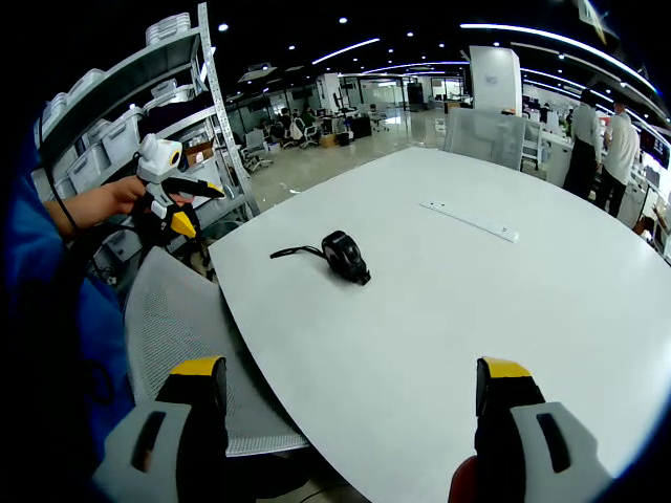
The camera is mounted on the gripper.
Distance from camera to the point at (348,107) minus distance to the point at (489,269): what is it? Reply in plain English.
It's 453.9 centimeters deeper.
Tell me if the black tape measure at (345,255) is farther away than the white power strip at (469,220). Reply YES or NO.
NO
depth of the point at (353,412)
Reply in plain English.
About 25.1 centimeters.
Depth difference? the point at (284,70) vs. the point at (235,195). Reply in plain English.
Just about 330.2 centimeters.
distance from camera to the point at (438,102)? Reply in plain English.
485.6 centimeters.
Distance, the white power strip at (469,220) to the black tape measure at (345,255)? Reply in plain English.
They're about 35.9 centimeters apart.
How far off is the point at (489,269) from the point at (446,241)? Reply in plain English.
It comes to 12.4 centimeters.
